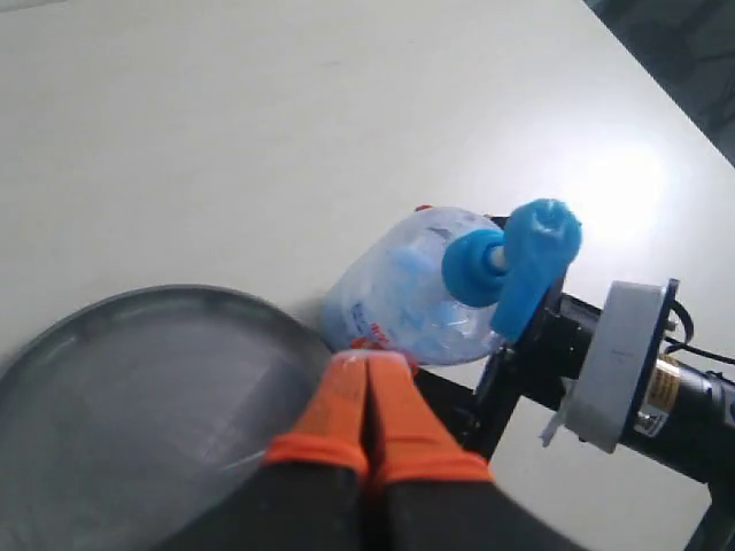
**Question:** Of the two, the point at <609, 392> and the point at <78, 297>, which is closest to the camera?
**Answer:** the point at <609, 392>

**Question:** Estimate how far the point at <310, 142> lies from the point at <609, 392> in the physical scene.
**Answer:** 0.348 m

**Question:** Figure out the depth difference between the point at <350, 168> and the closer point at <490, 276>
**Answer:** 0.280 m

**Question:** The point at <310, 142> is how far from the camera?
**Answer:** 0.526 m

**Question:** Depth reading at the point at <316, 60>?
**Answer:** 0.577 m

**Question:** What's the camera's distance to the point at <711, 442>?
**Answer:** 0.295 m

